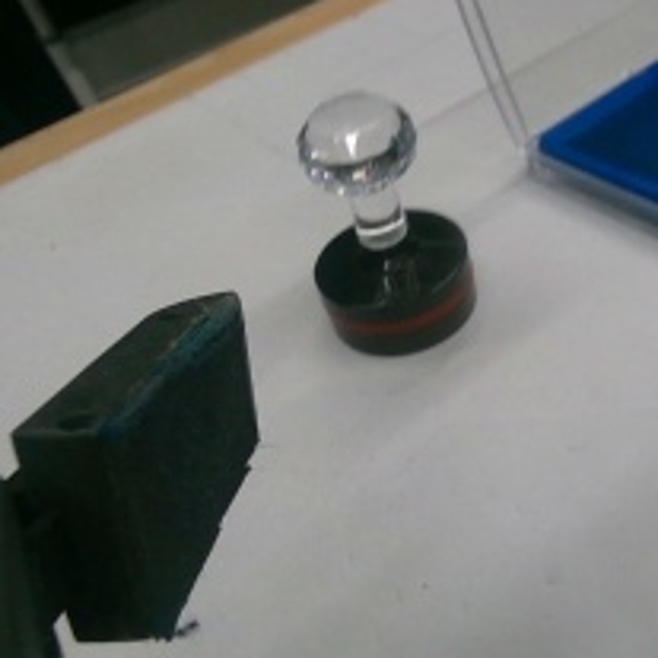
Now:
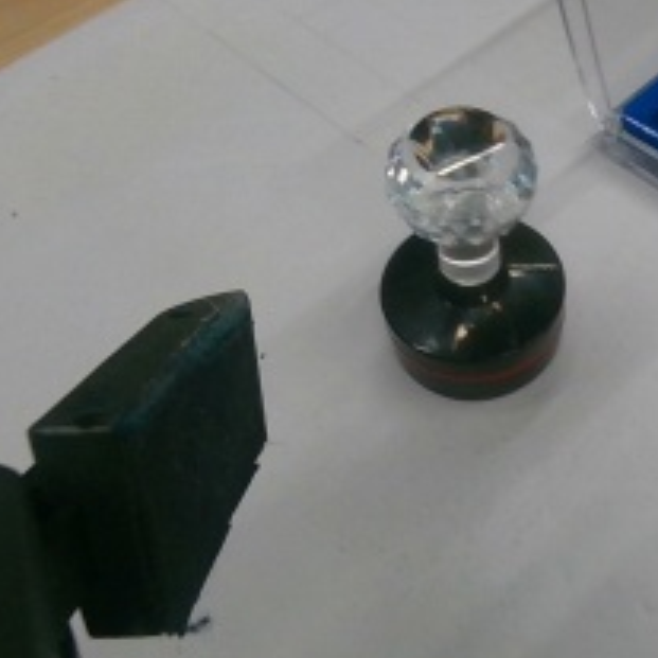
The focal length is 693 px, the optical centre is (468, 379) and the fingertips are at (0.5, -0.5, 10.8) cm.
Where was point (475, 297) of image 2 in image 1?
[386, 261]
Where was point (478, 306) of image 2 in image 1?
[389, 269]
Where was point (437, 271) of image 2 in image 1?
[357, 244]
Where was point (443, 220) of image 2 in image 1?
[351, 187]
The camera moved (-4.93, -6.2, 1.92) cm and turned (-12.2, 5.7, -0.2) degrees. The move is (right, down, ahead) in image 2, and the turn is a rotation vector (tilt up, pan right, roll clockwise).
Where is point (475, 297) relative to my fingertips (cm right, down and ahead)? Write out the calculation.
In image 1: (386, 261)
Lens distortion: small
Corrected for the turn = (386, 261) rotated by (12.2, -5.7, 0.2) degrees = (308, 97)
Disparity in y = 97 - 297 = -200 px
Pixels from centre = 97 - 379 = -282 px
Depth = (focal length * move down - pixels from centre * move ahead) / disparity = (693 * (-6.2) - (-282) * 1.92) / (-200) = (-4296.6 - (-541.44)) / (-200) = -3755.16 / (-200) = 18.8 cm
Right of the camera = (x - centre x) * depth / focal length = (475 - 468) * 18.8 / 693 = 0.2 cm
Down from the camera = (y - centre y) * depth / focal length = (297 - 379) * 18.8 / 693 = -2.2 cm
From the fingertips = (right, down, depth) - fingertips = (0.2, -2.2, 18.8) - (0.5, -0.5, 10.8) = (-0.3, -1.7, 8.0) cm
Is that point where the fingertips would close? no
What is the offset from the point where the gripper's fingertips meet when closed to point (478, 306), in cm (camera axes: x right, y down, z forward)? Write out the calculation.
In image 1: (389, 269)
Lens distortion: small
Corrected for the turn = (389, 269) rotated by (12.2, -5.7, 0.2) degrees = (312, 106)
Disparity in y = 106 - 306 = -200 px
Pixels from centre = 106 - 379 = -273 px
Depth = (focal length * move down - pixels from centre * move ahead) / disparity = (693 * (-6.2) - (-273) * 1.92) / (-200) = (-4296.6 - (-524.16)) / (-200) = -3772.44 / (-200) = 18.9 cm
Right of the camera = (x - centre x) * depth / focal length = (478 - 468) * 18.9 / 693 = 0.3 cm
Down from the camera = (y - centre y) * depth / focal length = (306 - 379) * 18.9 / 693 = -2.0 cm
From the fingertips = (right, down, depth) - fingertips = (0.3, -2.0, 18.9) - (0.5, -0.5, 10.8) = (-0.2, -1.5, 8.1) cm
Is that point where the fingertips would close? no
